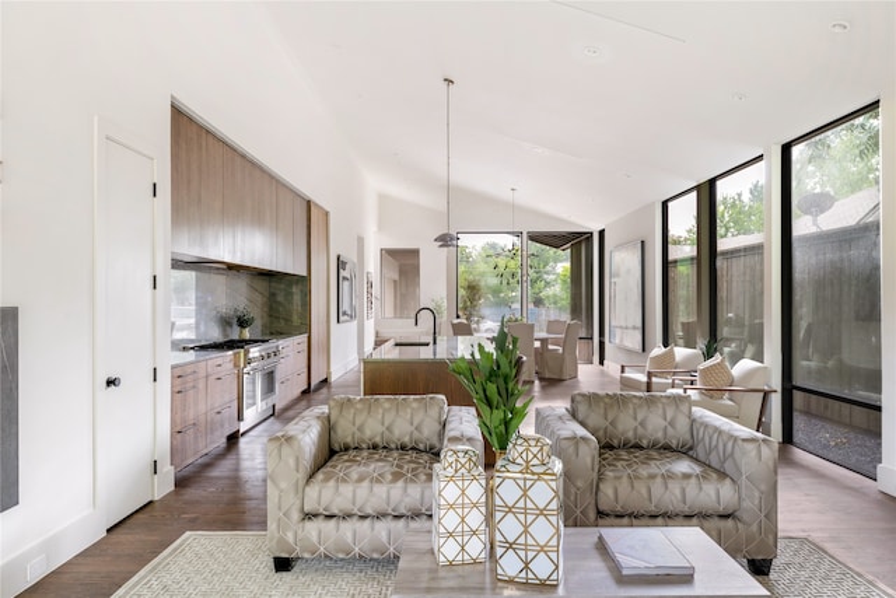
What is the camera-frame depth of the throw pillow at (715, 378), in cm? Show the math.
Edge pixels: (716, 353), (716, 399)
True size across the view ≈ 38.2 cm
Apparent size = 399 - 353 = 46 px
Focal length ≈ 540 px
Depth = focal length * true size / apparent size = 540 * 38.2 / 46 = 448.4 cm
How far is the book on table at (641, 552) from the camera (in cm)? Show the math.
Edge pixels: (600, 531), (693, 574)
True size across the view ≈ 32.6 cm
Apparent size = sqrt((693 - 600)^2 + (574 - 531)^2) = 102 px
Depth = focal length * true size / apparent size = 540 * 32.6 / 102 = 172.6 cm
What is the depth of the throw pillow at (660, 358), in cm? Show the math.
Edge pixels: (646, 361), (675, 361)
True size across the view ≈ 31.6 cm
Apparent size = 675 - 646 = 29 px
Depth = focal length * true size / apparent size = 540 * 31.6 / 29 = 588.4 cm
